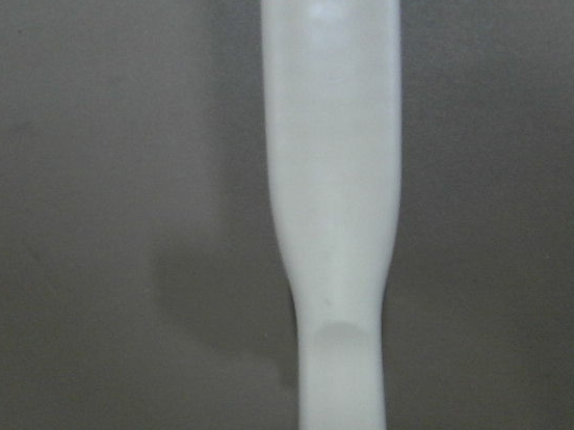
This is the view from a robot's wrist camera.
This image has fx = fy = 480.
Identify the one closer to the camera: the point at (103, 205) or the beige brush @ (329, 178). Of the point at (103, 205) and the beige brush @ (329, 178), the lower depth value goes to the beige brush @ (329, 178).
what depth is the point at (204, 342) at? Looking through the camera, the point at (204, 342) is about 0.209 m away.
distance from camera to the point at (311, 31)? From the lens, the point at (311, 31) is about 0.140 m away.
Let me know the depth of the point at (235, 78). The image puts the point at (235, 78) at a depth of 0.200 m.
